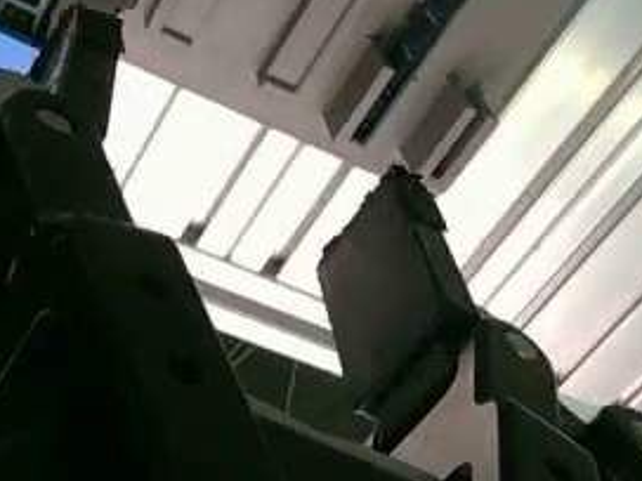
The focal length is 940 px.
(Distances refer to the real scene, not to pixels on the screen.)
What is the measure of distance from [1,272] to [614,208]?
359mm

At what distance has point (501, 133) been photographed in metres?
0.391

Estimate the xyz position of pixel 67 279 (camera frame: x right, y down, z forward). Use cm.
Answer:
(-2.3, 0.4, 8.5)

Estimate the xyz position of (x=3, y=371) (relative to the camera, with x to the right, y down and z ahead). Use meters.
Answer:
(-0.032, 0.013, 0.091)

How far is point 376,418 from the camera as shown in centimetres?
13.1

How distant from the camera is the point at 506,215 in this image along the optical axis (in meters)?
0.416

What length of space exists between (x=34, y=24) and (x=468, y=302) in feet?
0.325

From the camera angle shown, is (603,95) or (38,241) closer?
(38,241)

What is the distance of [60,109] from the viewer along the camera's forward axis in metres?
0.112

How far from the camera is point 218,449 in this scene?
0.073 metres

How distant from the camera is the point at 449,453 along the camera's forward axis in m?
0.108

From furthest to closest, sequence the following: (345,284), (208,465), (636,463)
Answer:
(345,284) > (636,463) > (208,465)

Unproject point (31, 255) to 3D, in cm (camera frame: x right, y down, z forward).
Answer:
(-2.9, 0.2, 9.2)

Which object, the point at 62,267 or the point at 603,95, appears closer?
the point at 62,267

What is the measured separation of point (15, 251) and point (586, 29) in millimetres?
313

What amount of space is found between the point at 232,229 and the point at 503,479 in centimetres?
31.0

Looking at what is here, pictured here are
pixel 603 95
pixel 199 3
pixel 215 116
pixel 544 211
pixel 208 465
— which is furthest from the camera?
pixel 544 211

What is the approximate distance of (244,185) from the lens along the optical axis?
385mm

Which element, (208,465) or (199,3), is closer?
(208,465)

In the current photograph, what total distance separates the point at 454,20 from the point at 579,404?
0.237m

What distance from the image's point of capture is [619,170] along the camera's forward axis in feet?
1.345

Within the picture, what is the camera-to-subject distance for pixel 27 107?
0.354ft

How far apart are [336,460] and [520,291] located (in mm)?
358
